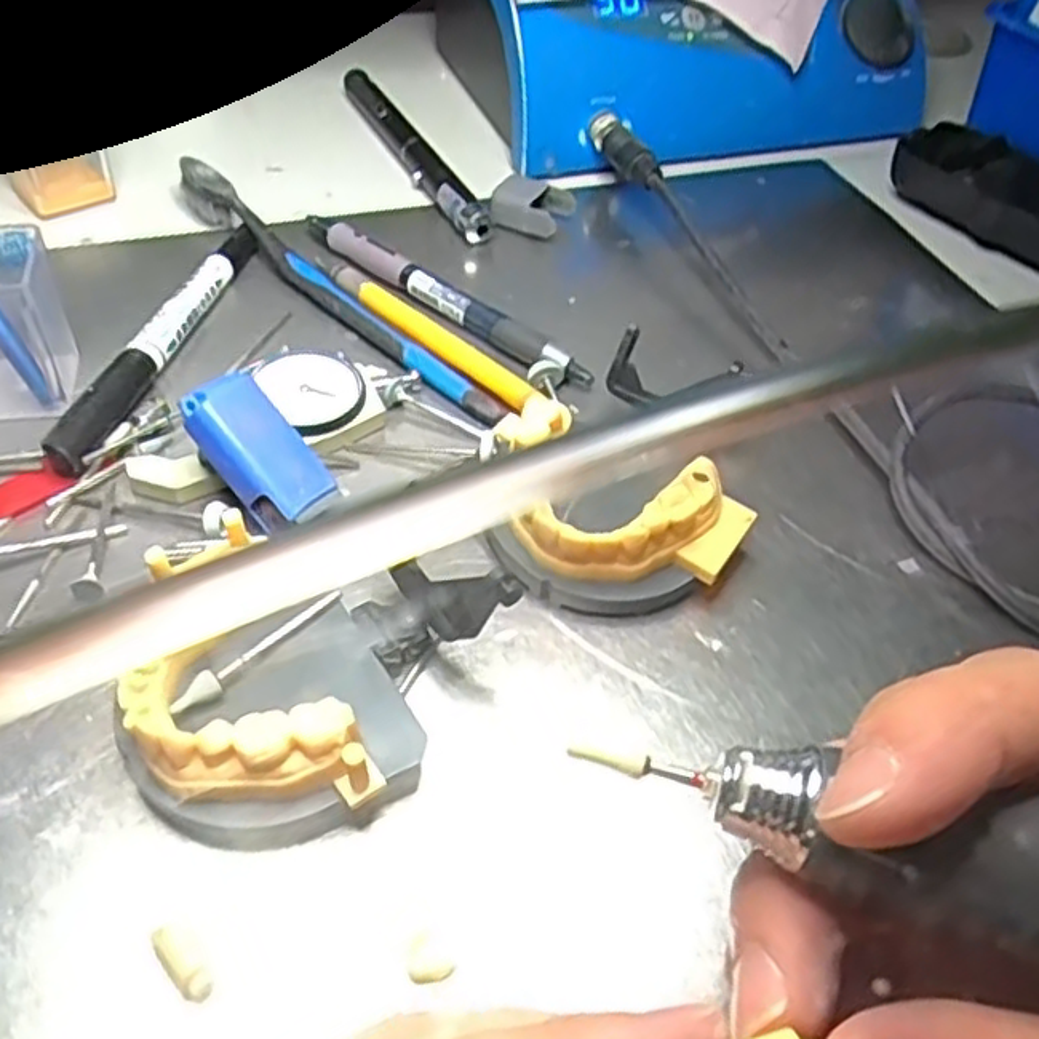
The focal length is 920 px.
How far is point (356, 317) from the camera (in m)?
0.332
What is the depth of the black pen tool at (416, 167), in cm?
42.0
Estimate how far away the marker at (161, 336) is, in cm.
31.5
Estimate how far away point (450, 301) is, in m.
0.337
